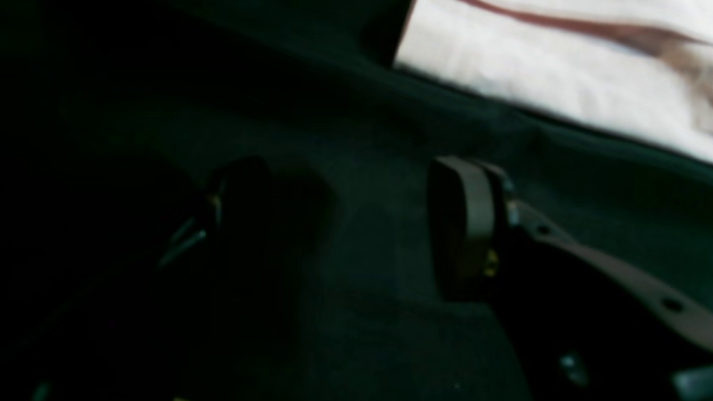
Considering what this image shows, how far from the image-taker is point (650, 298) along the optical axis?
0.052 metres

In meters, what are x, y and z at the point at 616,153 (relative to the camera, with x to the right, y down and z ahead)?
(0.113, -0.020, 0.147)

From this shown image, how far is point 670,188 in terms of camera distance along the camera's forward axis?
146mm

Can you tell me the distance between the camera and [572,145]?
0.148 meters

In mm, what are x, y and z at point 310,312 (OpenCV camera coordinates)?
(-20, 48, 148)

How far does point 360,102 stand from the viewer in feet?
0.519

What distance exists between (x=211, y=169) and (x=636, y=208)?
0.192 meters

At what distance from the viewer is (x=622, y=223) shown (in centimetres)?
14.8

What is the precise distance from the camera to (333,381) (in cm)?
14.4

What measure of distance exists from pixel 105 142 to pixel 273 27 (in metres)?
0.101

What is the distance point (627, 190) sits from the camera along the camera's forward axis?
147mm

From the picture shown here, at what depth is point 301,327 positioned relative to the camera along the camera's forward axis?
14.8 cm

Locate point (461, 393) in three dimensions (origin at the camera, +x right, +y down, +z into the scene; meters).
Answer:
(0.044, 0.080, 0.142)

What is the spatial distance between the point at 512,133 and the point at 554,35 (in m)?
0.055

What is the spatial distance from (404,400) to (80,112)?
0.205 meters

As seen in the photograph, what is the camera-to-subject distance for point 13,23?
17.2 centimetres

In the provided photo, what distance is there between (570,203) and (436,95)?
0.077 metres

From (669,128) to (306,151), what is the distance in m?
0.163
